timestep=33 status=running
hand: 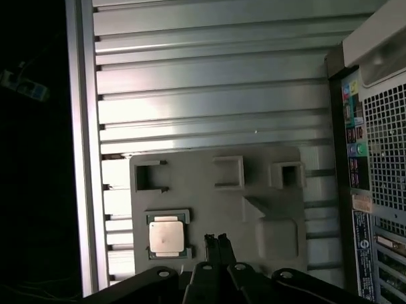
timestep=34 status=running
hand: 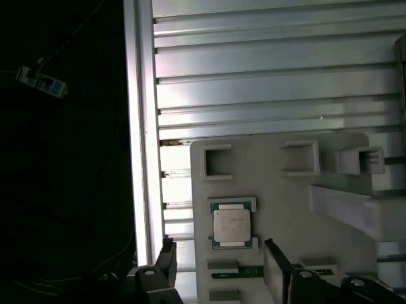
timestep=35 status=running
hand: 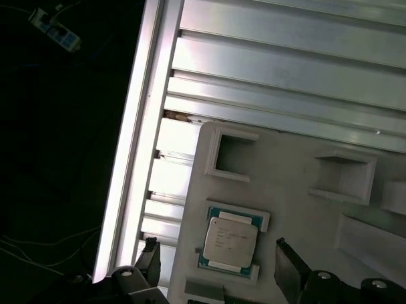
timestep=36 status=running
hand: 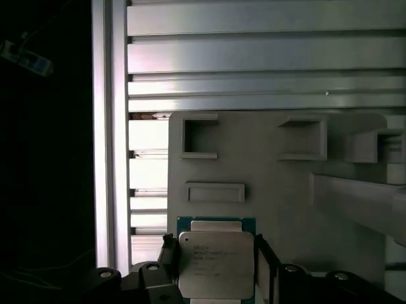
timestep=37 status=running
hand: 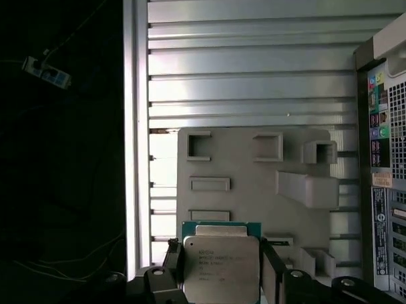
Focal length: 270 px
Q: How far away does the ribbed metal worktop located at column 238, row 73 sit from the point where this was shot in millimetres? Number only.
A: 390
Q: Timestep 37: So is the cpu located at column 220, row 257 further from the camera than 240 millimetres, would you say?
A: no
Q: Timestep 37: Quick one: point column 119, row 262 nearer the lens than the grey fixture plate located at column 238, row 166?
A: no
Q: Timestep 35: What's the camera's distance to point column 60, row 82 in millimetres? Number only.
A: 1088
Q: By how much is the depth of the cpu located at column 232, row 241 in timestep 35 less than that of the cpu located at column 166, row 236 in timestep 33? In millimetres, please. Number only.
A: 92
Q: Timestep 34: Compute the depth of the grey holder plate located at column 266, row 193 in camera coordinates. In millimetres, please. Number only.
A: 321
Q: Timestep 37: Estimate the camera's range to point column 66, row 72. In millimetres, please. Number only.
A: 1233
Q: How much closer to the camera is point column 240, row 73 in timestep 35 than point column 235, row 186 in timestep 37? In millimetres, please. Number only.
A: 123
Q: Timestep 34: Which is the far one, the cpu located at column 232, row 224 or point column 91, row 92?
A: point column 91, row 92
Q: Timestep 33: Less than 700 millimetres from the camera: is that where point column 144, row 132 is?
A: yes
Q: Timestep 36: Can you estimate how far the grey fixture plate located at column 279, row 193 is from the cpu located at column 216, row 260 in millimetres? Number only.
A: 136
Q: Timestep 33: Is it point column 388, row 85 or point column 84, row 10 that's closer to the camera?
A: point column 388, row 85
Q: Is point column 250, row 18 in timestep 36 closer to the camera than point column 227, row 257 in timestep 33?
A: no
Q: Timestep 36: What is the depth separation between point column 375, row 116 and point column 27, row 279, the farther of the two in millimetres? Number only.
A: 834
